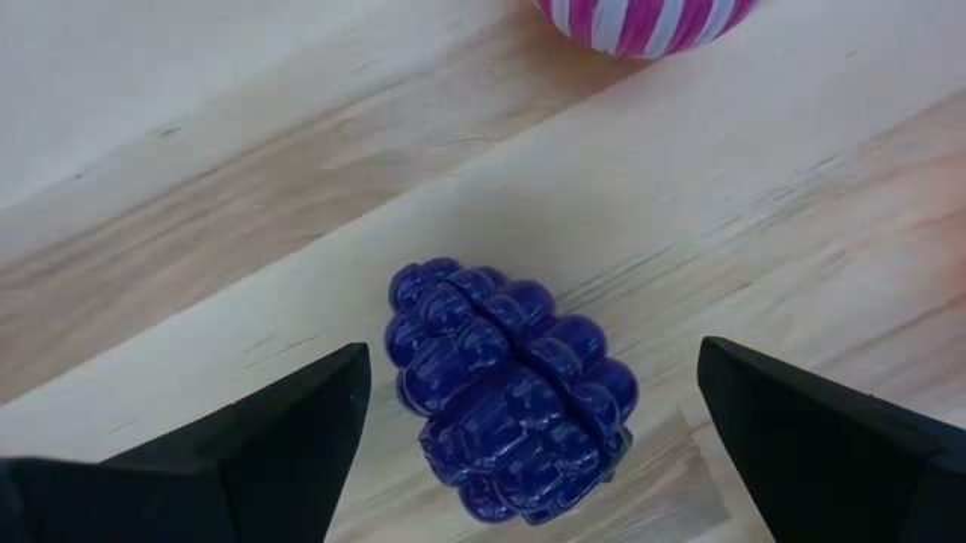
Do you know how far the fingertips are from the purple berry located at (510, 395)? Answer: Around 1.5 centimetres to the purple berry located at (510, 395).
